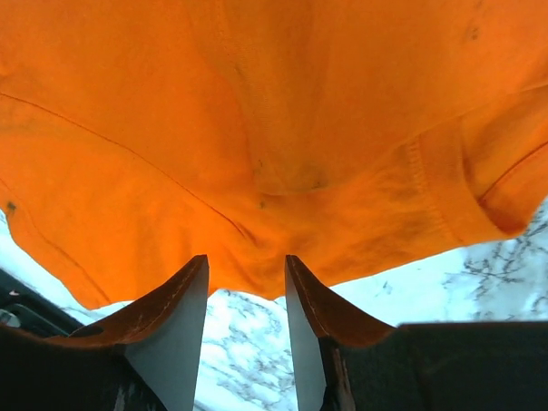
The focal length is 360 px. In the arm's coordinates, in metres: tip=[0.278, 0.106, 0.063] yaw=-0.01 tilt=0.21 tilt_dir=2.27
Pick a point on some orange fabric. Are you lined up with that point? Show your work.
Orange fabric: pixel (361, 136)
Going straight down, the gripper lands at: (258, 202)
Offset right in the image ≈ 0.043 m
Offset up in the image ≈ 0.043 m
Image right, in the arm's axes = (cos(yaw), sin(yaw)) = (cos(-0.01), sin(-0.01)) = (1.000, -0.010)
Image up, in the arm's axes = (-sin(yaw), cos(yaw)) = (0.010, 1.000)
Move = offset right × image right + offset up × image up = 0.043 × (1.000, -0.010) + 0.043 × (0.010, 1.000) = (0.043, 0.043) m
Target = tip + move = (0.278, 0.106) + (0.043, 0.043) = (0.321, 0.149) m
Distance to move = √(0.043² + 0.043²) = 0.061 m
Lined up (within 0.02 m)? 0.061 ≥ 0.02, so no
